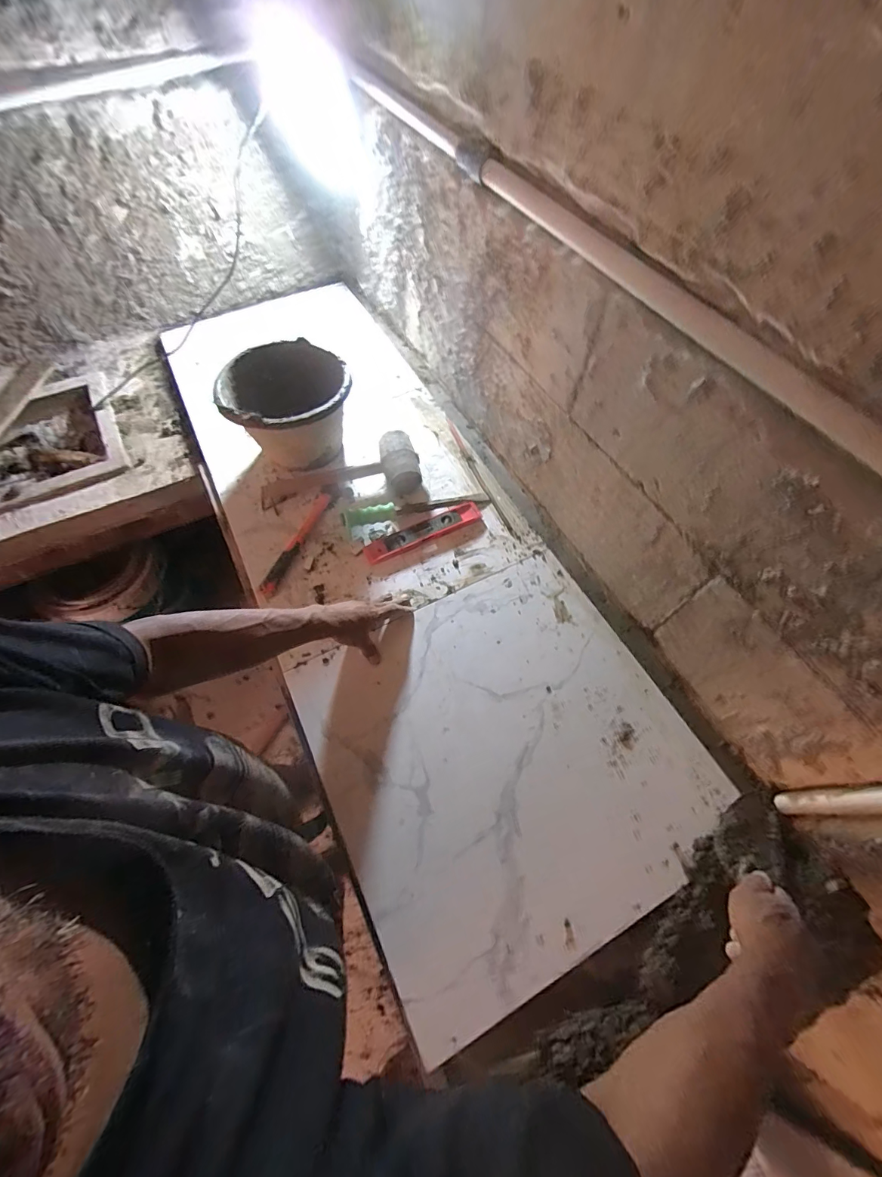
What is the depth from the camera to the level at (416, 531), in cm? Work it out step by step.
Edge pixels: (365, 557), (480, 508)
Physical size parallel to the image plane ≈ 22.7 cm
Apparent size = √((480 - 365)² + (557 - 508)²) = 125 px
Focal length ≈ 430 px
Depth = focal length × physical size / apparent size = 430 × 22.7 / 125 = 78.1 cm
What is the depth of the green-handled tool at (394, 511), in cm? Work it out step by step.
Edge pixels: (343, 520), (487, 497)
Physical size parallel to the image plane ≈ 27.1 cm
Apparent size = √((487 - 343)² + (520 - 497)²) = 146 px
Depth = focal length × physical size / apparent size = 430 × 27.1 / 146 = 79.8 cm
